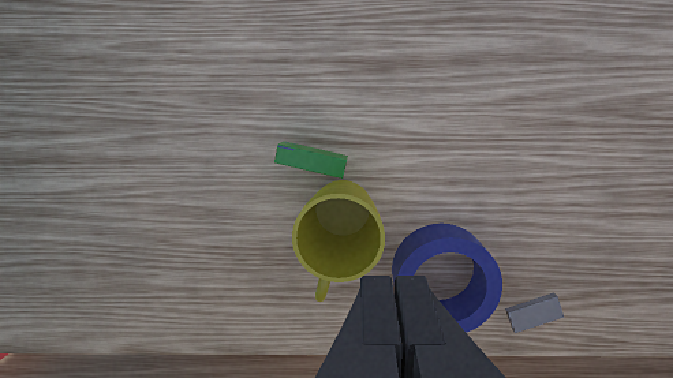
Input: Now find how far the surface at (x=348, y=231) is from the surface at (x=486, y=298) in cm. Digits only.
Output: 15.7
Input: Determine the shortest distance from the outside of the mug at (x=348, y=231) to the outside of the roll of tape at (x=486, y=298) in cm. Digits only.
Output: 3.8
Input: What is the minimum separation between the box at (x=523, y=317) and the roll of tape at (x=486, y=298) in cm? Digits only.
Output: 3.7
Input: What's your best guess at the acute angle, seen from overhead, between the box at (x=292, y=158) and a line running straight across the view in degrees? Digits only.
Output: 13
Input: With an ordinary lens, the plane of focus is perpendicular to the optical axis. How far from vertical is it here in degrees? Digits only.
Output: 78
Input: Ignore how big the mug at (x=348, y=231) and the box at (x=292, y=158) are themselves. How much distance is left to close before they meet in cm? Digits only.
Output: 0.4
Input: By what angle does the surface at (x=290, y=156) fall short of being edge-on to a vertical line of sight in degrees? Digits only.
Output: 89
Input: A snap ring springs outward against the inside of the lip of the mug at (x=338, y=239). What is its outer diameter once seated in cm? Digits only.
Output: 7.2
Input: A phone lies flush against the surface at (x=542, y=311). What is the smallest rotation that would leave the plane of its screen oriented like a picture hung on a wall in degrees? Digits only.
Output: 90
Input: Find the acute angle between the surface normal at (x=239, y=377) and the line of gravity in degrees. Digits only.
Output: 90
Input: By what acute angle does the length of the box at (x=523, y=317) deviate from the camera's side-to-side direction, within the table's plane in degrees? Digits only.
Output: 22
